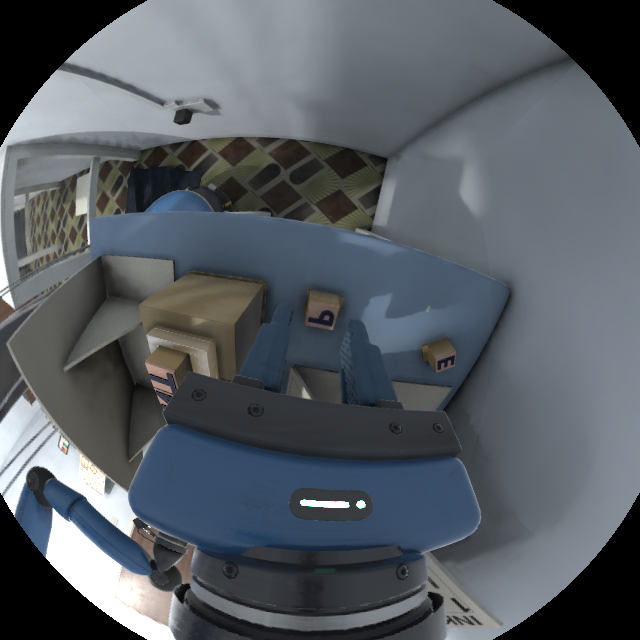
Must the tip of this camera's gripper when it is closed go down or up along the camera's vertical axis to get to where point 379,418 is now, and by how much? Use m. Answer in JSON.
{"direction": "down", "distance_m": 0.025}

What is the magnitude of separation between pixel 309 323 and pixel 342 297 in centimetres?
3.5

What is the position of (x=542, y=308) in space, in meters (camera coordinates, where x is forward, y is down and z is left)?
(0.127, -0.011, -0.204)

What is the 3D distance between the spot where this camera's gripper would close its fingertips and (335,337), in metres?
0.044

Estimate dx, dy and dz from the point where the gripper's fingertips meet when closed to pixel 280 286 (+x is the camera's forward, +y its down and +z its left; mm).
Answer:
(19, -34, 30)

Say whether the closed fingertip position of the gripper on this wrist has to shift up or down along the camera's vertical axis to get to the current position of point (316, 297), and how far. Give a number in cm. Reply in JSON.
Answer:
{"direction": "up", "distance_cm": 2.3}

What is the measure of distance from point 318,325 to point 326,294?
2.6 centimetres

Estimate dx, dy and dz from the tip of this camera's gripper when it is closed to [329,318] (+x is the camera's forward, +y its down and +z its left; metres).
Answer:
(0.003, -0.008, -0.008)

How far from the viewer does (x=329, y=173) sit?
0.729 m

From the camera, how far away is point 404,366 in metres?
0.210

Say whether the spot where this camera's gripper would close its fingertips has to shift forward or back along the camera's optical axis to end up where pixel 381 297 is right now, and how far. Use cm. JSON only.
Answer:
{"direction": "forward", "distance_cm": 2.2}

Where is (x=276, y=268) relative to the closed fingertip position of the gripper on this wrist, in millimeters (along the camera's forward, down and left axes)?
(12, -47, 32)

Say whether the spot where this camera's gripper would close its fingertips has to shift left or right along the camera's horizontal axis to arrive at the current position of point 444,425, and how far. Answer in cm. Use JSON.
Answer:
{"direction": "right", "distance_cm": 4.6}

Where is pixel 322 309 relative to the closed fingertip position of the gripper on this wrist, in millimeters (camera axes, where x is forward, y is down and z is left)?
(1, -14, -3)

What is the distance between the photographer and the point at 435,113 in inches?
10.47

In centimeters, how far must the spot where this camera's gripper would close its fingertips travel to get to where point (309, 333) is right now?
4.0

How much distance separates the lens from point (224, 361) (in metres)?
0.122

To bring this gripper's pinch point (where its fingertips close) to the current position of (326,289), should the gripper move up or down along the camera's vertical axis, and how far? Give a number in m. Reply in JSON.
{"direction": "up", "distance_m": 0.031}

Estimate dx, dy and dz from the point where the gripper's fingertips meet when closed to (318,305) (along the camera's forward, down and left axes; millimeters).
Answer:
(-1, -17, 0)

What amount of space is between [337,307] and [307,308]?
0.023 m
